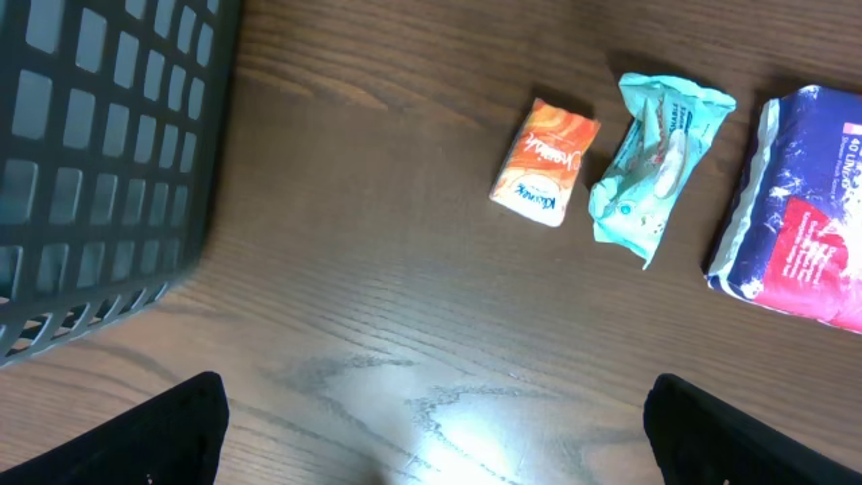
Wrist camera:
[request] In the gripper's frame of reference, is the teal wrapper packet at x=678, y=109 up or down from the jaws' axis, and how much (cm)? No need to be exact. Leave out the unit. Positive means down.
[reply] -3
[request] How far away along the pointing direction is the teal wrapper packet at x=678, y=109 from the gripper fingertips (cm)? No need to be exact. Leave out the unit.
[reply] 21
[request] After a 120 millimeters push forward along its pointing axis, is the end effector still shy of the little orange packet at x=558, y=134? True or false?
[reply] True.
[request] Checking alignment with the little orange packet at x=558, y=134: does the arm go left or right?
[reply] right
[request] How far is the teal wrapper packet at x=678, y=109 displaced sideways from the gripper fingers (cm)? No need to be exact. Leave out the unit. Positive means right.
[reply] 15
